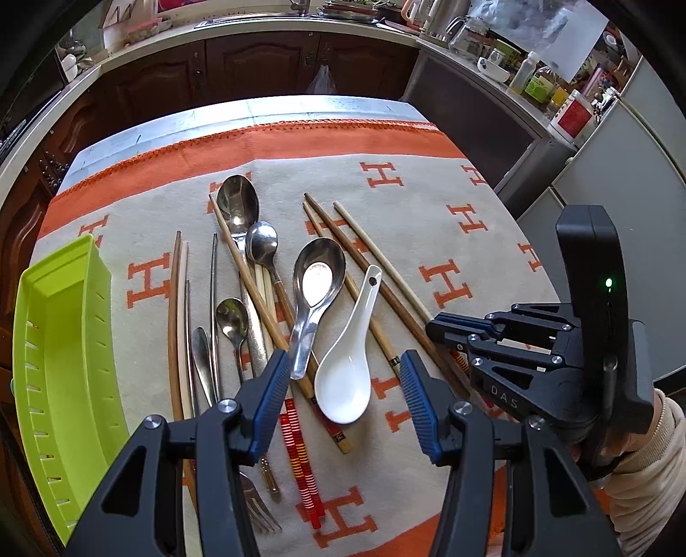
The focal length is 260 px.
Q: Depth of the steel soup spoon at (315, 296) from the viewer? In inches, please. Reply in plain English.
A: The depth of the steel soup spoon at (315, 296) is 8.1 inches.
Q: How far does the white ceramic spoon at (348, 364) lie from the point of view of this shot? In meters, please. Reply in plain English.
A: The white ceramic spoon at (348, 364) sits 0.184 meters from the camera.
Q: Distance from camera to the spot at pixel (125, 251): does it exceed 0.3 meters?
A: no
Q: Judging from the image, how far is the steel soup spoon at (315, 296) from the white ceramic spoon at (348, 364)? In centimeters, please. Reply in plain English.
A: Taking depth into account, the steel soup spoon at (315, 296) and the white ceramic spoon at (348, 364) are 5.9 centimeters apart.
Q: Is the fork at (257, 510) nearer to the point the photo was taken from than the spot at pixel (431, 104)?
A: yes
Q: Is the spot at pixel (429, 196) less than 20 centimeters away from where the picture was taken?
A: no
